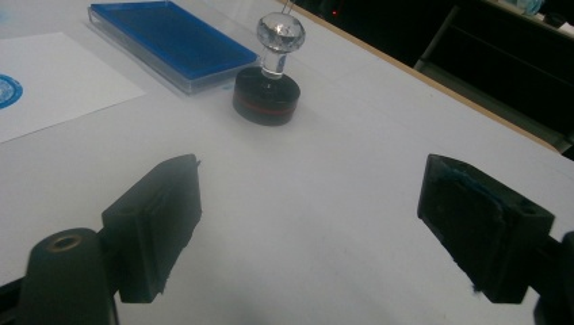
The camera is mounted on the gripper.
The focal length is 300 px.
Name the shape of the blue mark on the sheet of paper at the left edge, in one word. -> Circle
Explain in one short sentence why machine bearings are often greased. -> Grease reduces friction and wear between the moving parts.
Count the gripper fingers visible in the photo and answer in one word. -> Two
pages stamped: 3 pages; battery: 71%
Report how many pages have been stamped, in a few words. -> 3 pages stamped
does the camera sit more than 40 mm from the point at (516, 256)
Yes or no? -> Yes
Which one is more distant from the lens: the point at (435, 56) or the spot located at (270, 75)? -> Of the point at (435, 56) and the spot located at (270, 75), the camera is farther from the point at (435, 56).
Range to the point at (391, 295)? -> The depth of the point at (391, 295) is 158 mm.
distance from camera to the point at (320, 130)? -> From the viewpoint of this photo, the point at (320, 130) is 251 mm away.
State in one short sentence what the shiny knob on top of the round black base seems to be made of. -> It seems to be made of clear plastic or glass.
